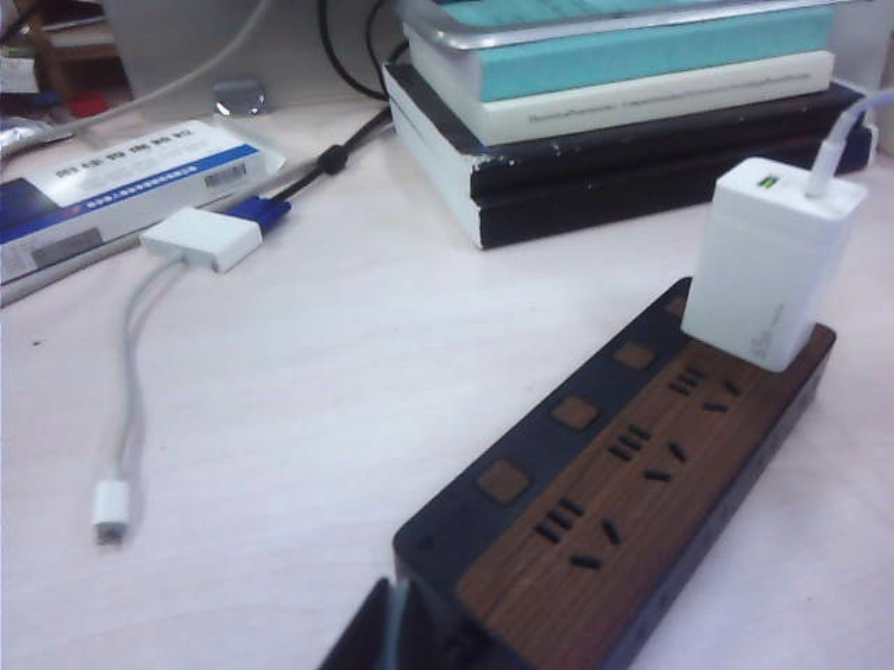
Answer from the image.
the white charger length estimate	2.9 inches
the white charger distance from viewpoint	9.0 inches
